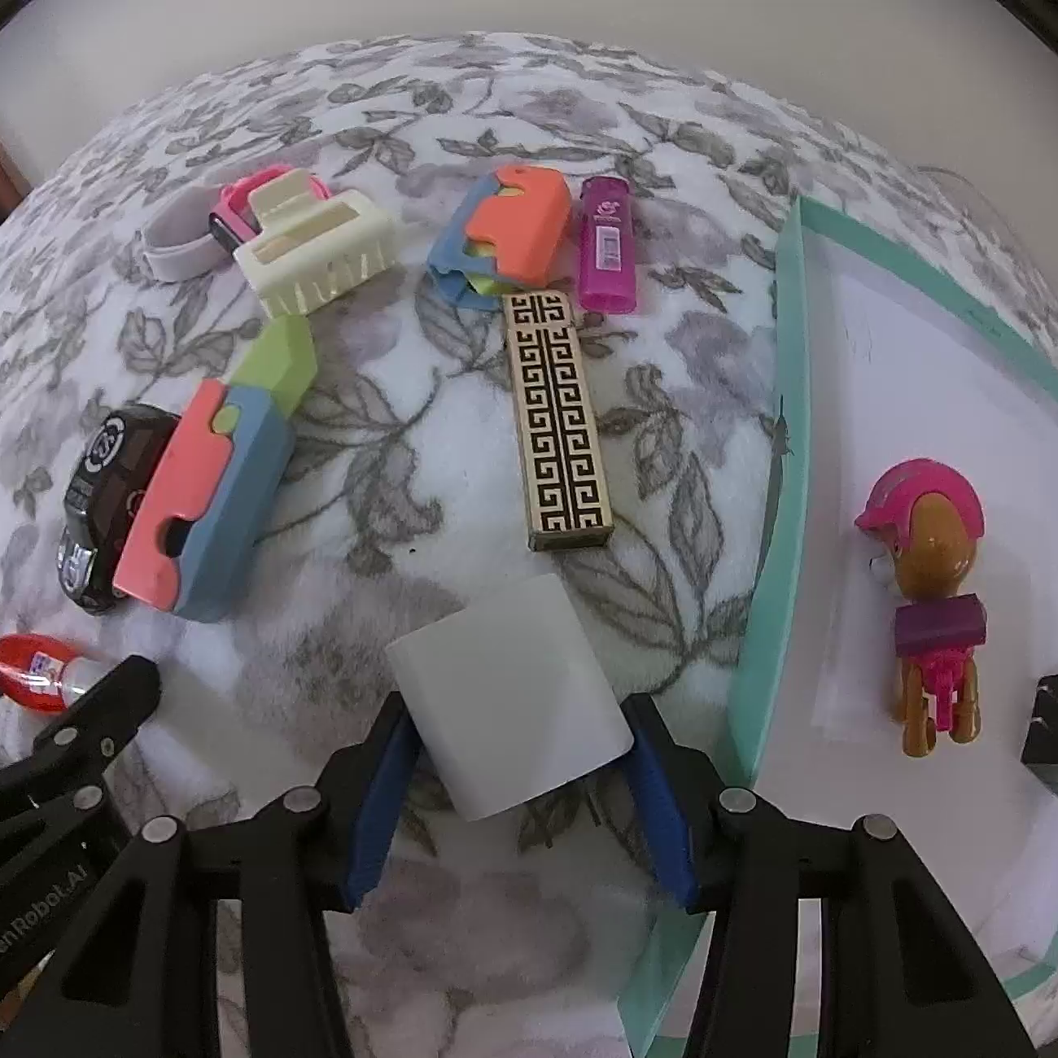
Query: Keeping the white block near (511, 703) visible while masking the toy dog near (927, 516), from which side of the image should a card slide in: left or right?
Result: right
Query: Of the two ends of the x-interval covering the white block near (511, 703) and the toy dog, which, left or right, is set by the toy dog?
Result: right
